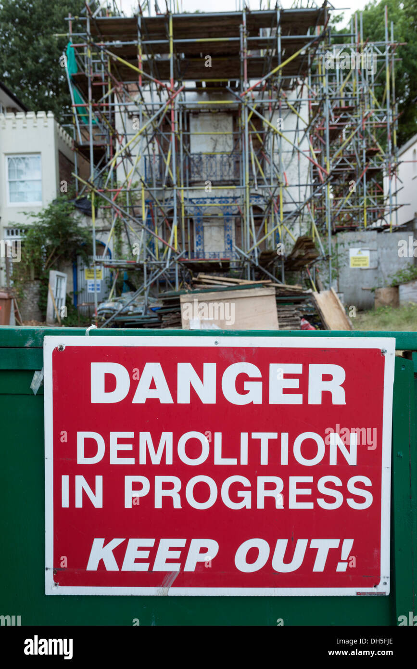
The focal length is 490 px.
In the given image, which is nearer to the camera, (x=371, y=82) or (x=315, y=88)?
(x=315, y=88)

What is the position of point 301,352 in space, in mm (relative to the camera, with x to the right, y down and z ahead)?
(351, 66, 1845)

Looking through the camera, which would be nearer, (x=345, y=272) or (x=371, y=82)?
(x=345, y=272)

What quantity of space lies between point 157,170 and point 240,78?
400cm

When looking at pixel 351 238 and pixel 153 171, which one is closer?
pixel 153 171

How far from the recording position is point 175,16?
12.7 meters

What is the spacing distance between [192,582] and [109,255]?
17.7 meters

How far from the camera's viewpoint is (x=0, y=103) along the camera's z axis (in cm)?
2234

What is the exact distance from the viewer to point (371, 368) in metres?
1.87

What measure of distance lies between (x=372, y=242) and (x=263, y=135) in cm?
544

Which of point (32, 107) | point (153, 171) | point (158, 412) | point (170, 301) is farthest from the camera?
point (32, 107)

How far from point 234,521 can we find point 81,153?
19077 millimetres

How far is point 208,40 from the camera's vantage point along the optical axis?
13.0m

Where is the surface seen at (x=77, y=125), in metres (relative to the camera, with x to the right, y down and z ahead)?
(-4.94, -7.85, 18.38)

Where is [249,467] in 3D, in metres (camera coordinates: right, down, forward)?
(0.16, 0.50, 1.84)

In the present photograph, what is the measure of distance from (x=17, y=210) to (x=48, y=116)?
409 centimetres

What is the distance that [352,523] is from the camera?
73.0 inches

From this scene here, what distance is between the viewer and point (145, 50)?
13.7 m

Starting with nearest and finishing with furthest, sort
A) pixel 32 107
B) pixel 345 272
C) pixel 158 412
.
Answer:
pixel 158 412
pixel 345 272
pixel 32 107

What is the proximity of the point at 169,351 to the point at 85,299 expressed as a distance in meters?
18.3

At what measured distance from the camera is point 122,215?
1491cm

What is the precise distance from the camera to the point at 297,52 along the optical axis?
1235 cm
